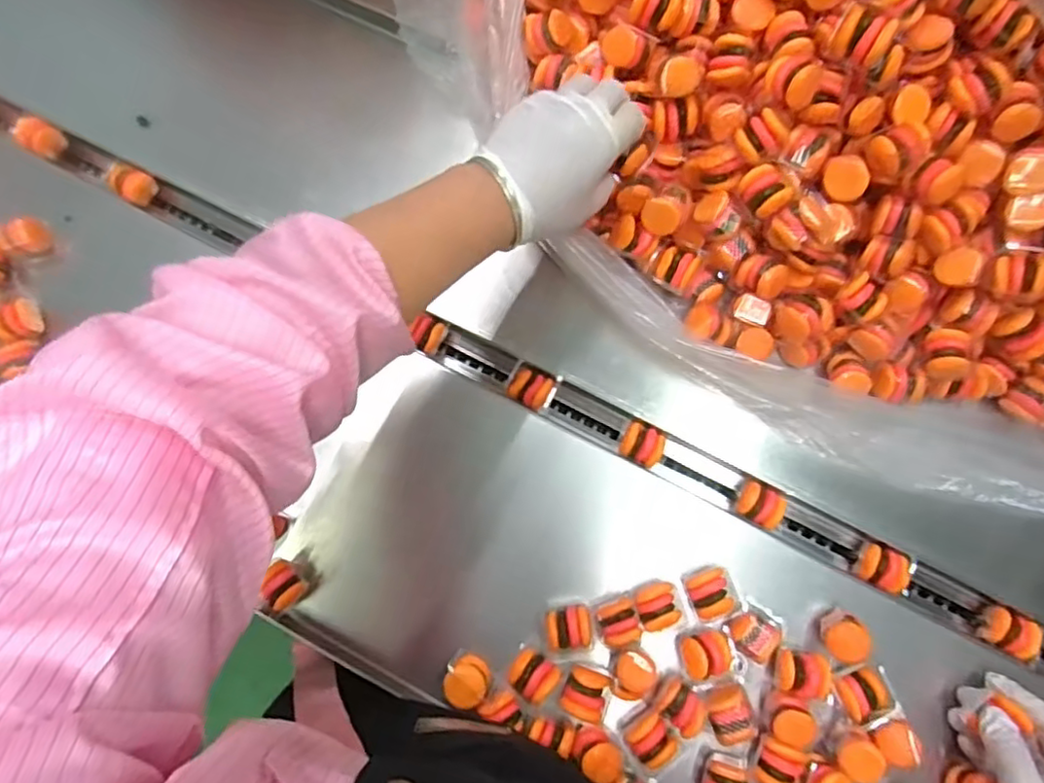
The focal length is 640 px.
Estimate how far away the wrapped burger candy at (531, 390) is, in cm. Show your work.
Edge pixels: (511, 376), (551, 398)
True size: about 3.8 cm
Size in the image = sqrt((551 - 511)^2 + (398 - 376)^2) = 46 px
Distance = focal length * true size / size in the image = 640 * 3.8 / 46 = 52.9 cm
